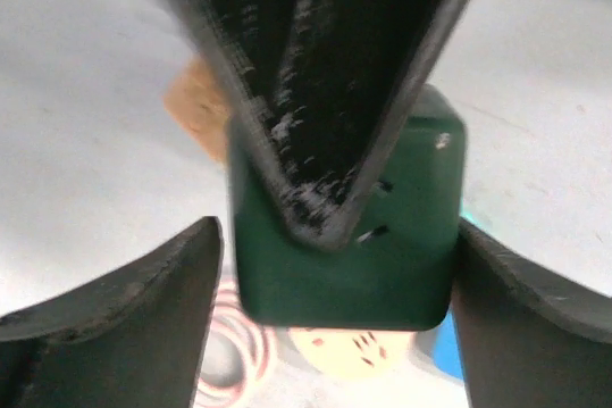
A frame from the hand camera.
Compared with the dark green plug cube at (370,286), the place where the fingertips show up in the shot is higher.
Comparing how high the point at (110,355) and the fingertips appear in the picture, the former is lower.
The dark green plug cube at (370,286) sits 31 millimetres from the gripper's fingertips.
